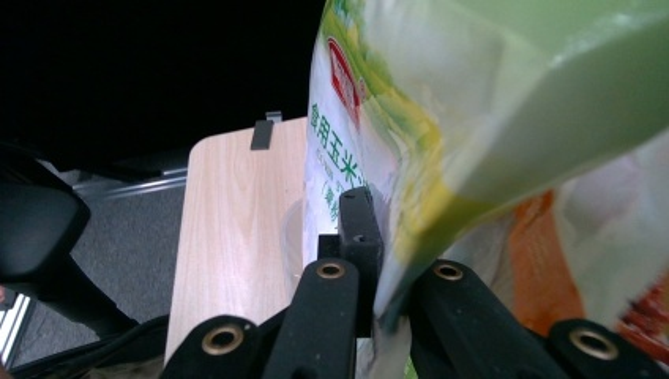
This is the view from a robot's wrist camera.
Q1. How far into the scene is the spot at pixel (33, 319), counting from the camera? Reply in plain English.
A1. The spot at pixel (33, 319) appears at a camera distance of 100.5 cm.

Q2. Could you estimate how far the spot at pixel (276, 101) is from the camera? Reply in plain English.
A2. The range from the camera to the spot at pixel (276, 101) is 92.5 cm.

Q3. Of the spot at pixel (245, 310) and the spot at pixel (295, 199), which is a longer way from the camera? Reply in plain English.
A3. Between the spot at pixel (245, 310) and the spot at pixel (295, 199), the one lying at greater depth is the spot at pixel (295, 199).

